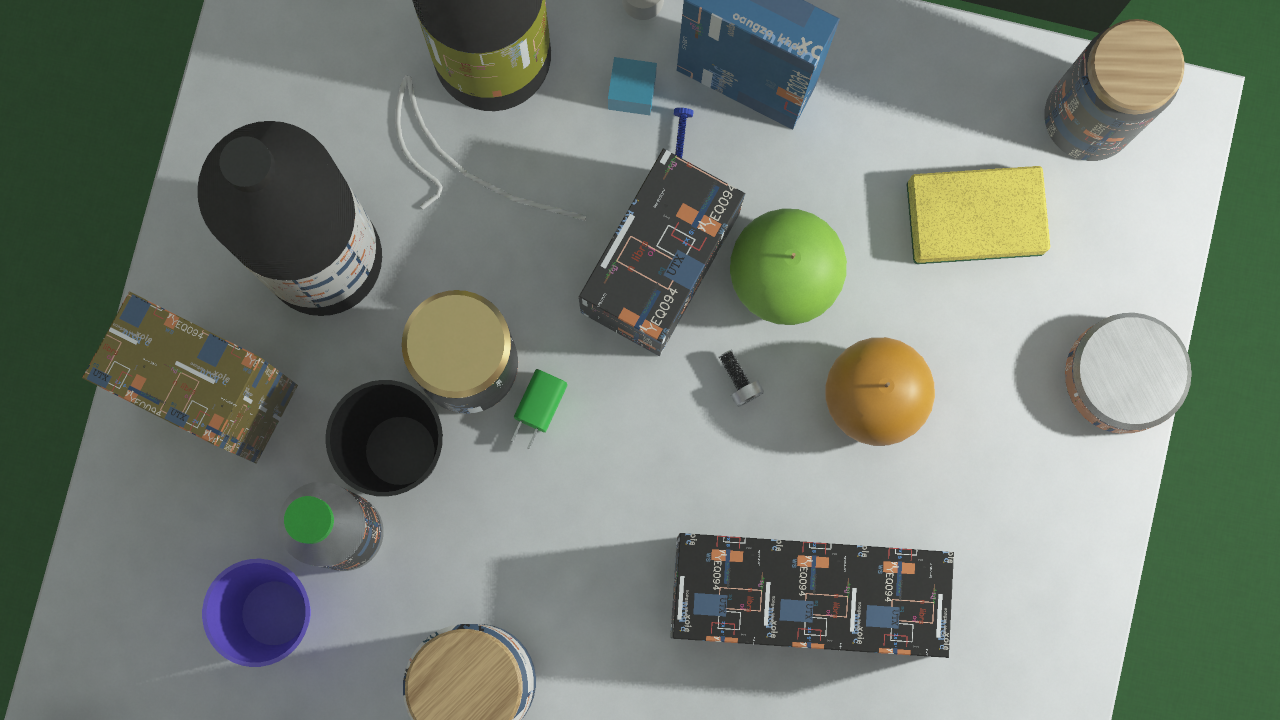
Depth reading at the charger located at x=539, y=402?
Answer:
Its depth is about 1.47 metres.
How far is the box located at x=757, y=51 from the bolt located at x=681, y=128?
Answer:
It comes to 0.14 metres.
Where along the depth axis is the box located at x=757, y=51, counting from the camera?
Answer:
The camera is 1.38 metres from the box located at x=757, y=51.
